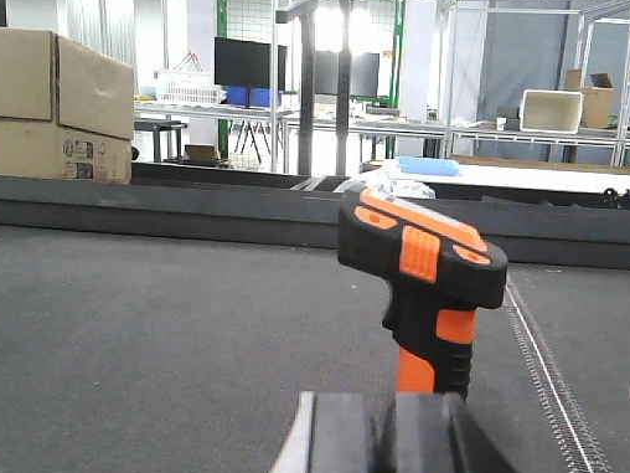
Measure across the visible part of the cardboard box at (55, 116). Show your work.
Actual span ≈ 21.2 cm
Opposite edges: (52, 178), (60, 38)
Span in the image = √((60 − 52)² + (178 − 38)²) = 140 px
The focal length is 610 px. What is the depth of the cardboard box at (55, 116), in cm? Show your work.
Depth = focal length × actual span / span in the image = 610 × 21.2 / 140 = 92.4 cm
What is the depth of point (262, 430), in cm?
45.2
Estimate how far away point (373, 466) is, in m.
0.10
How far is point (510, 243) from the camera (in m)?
0.93
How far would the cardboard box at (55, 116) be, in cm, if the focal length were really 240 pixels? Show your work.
Depth = focal length × actual span / span in the image = 240 × 21.2 / 140 = 36.3 cm
